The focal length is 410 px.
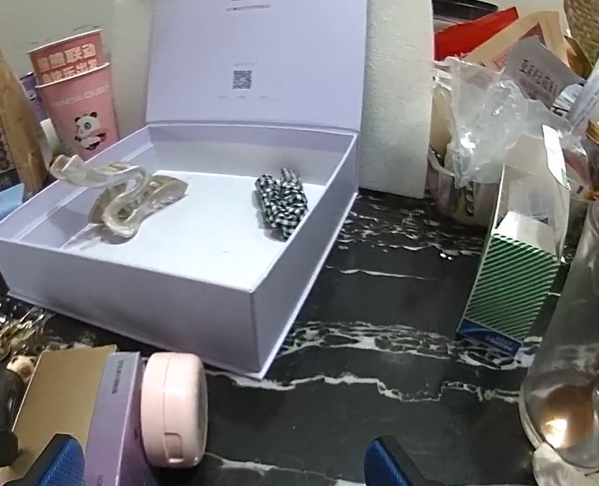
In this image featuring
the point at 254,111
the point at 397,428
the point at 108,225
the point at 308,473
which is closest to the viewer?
the point at 308,473

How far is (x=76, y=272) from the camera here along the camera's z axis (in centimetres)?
20.8

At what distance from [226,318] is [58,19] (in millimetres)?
681

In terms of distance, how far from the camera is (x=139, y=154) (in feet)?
1.29

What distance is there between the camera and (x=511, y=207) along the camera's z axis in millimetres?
213

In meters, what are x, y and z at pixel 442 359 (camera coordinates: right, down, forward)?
(0.083, 0.062, 0.214)

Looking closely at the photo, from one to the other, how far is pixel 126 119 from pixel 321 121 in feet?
0.76

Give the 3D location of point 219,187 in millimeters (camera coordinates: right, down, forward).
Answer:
(-74, -54, 382)

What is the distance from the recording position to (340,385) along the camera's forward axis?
0.20 meters

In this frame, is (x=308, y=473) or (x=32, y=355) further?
(x=32, y=355)

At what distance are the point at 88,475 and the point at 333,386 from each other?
5.08 inches

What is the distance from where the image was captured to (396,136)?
0.34 meters

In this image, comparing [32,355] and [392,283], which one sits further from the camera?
[392,283]

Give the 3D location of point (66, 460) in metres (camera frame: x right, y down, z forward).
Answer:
(-0.061, 0.056, 0.082)

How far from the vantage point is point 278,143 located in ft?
1.22

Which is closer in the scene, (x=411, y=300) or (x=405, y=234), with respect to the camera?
(x=411, y=300)

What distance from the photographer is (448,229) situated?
0.33 metres

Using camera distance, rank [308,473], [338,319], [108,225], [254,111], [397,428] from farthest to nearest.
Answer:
1. [254,111]
2. [108,225]
3. [338,319]
4. [397,428]
5. [308,473]

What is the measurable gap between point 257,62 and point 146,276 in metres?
0.25

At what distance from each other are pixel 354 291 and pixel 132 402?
16.4 centimetres

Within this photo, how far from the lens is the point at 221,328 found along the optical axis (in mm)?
190

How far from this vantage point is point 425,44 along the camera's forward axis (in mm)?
302

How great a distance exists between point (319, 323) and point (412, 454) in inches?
3.81
